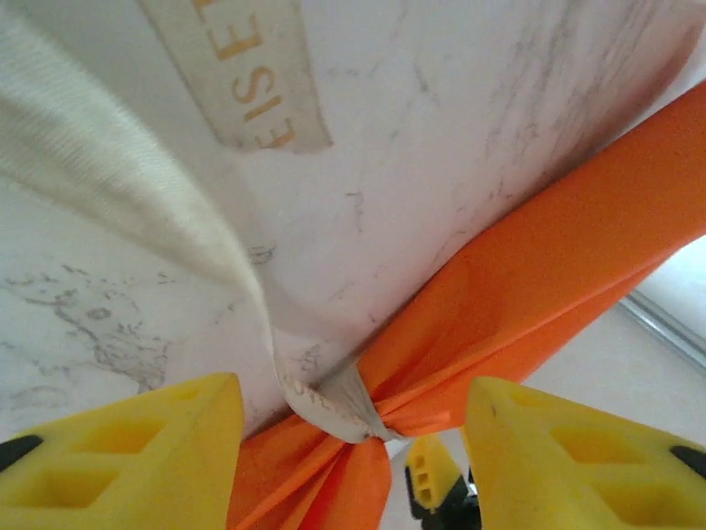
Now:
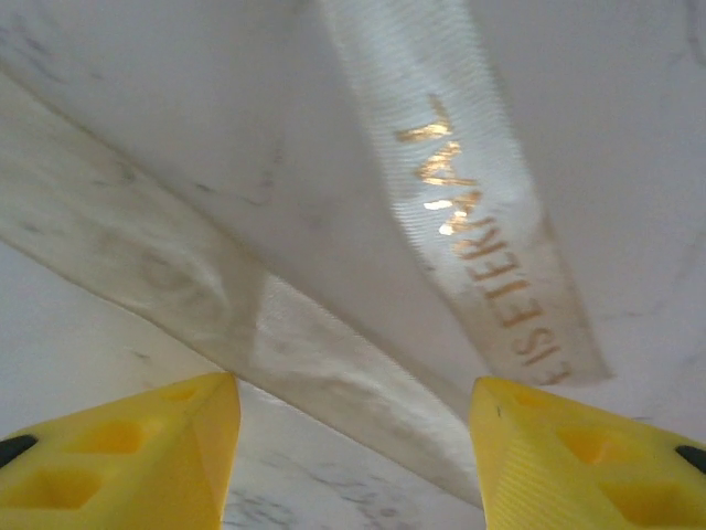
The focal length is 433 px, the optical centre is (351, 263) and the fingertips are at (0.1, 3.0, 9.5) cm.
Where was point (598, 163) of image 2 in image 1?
out of view
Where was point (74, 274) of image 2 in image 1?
out of view
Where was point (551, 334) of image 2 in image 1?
[272, 76]
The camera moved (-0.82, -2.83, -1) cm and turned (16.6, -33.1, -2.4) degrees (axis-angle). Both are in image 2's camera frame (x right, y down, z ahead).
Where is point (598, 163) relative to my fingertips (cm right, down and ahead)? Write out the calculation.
Match in image 1: out of view, so can't triangulate
Estimated depth: about 8.5 cm
Right of the camera = (x - centre x) * depth / focal length = (598 - 351) * 8.5 / 433 = 4.8 cm
Down from the camera = (y - centre y) * depth / focal length = (163 - 263) * 8.5 / 433 = -2.0 cm
Offset = (right, down, depth) - fingertips = (4.8, -2.0, 8.5) - (0.1, 3.0, 9.5) = (4.7, -5.0, -1.0) cm
Between the fingers? no
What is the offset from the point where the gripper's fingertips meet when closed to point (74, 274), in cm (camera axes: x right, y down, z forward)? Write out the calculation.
Match in image 1: out of view, so can't triangulate
Estimated depth: about 7.6 cm
Right of the camera = (x - centre x) * depth / focal length = (74 - 351) * 7.6 / 433 = -4.9 cm
Down from the camera = (y - centre y) * depth / focal length = (274 - 263) * 7.6 / 433 = 0.2 cm
Offset = (right, down, depth) - fingertips = (-4.9, 0.2, 7.6) - (0.1, 3.0, 9.5) = (-5.0, -2.8, -1.9) cm
Between the fingers? no
